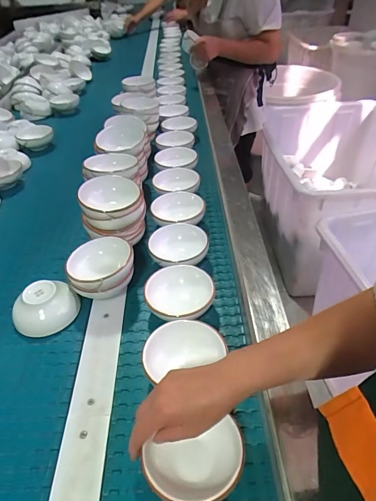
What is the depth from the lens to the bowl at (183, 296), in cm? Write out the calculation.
Opposite edges: (143, 292), (214, 292)
Physical size parallel to the image plane ≈ 11.4 cm
Size in pixels = 214 − 143 = 71 px
Focal length ≈ 360 px
Distance = focal length × physical size ÷ size in pixels = 360 × 11.4 ÷ 71 = 57.8 cm
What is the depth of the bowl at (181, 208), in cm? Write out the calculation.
Opposite edges: (150, 209), (205, 207)
Physical size parallel to the image plane ≈ 11.4 cm
Size in pixels = √((205 − 150)² + (209 − 207)²) = 55 px
Distance = focal length × physical size ÷ size in pixels = 360 × 11.4 ÷ 55 = 74.6 cm
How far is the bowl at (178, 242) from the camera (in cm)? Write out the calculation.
Opposite edges: (147, 244), (209, 244)
Physical size parallel to the image plane ≈ 11.2 cm
Size in pixels = 209 − 147 = 62 px
Distance = focal length × physical size ÷ size in pixels = 360 × 11.2 ÷ 62 = 65.0 cm
